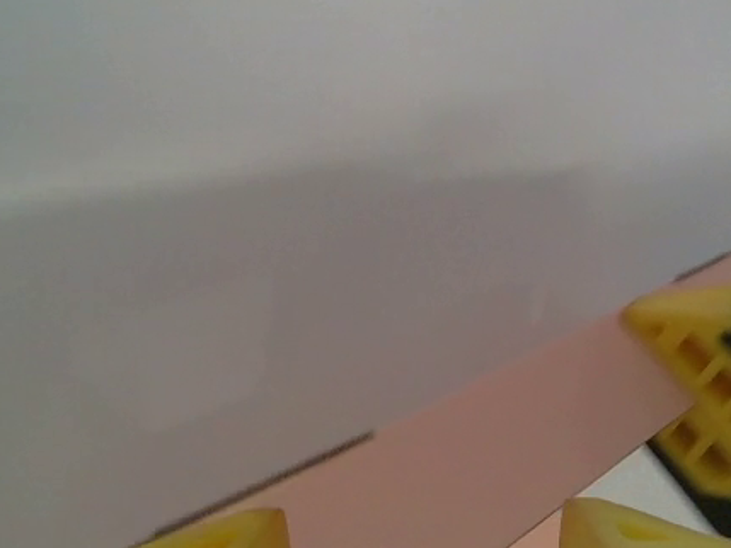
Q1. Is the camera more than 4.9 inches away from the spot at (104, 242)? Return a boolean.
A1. true

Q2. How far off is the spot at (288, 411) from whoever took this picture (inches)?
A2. About 10.1 inches.

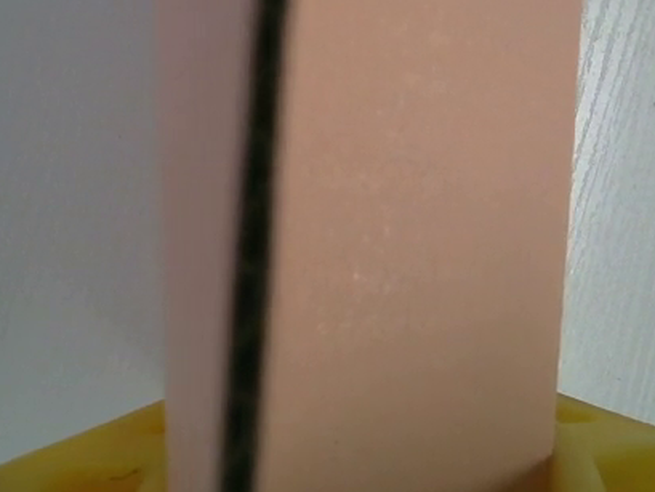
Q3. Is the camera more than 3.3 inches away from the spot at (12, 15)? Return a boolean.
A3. true

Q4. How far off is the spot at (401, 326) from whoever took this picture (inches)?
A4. About 2.6 inches.

